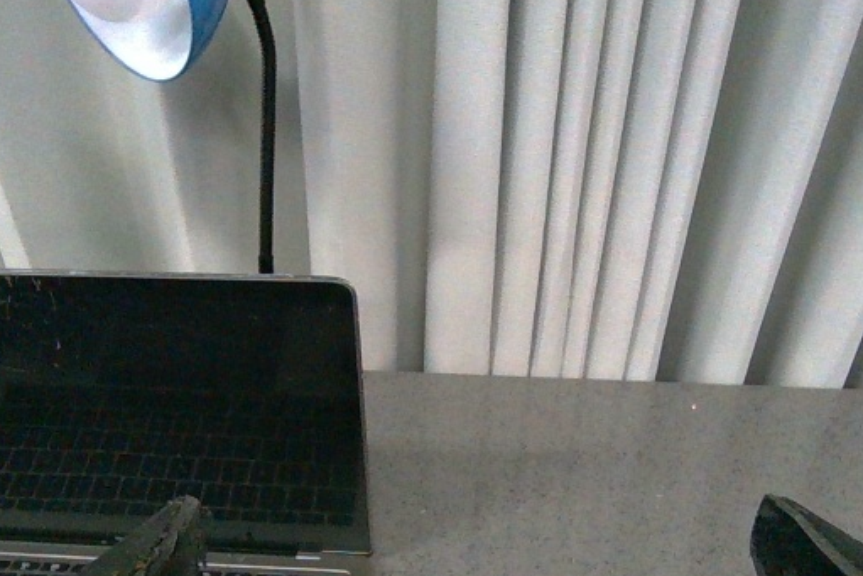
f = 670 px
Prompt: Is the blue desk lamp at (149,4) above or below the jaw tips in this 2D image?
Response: The blue desk lamp at (149,4) appears above the jaw tips in the 2D image.

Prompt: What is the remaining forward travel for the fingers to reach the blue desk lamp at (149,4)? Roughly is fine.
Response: 33 centimeters ahead.

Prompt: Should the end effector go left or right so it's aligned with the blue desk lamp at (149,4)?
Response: Left!

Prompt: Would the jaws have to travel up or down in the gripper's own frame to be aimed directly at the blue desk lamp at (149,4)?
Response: Shift up.

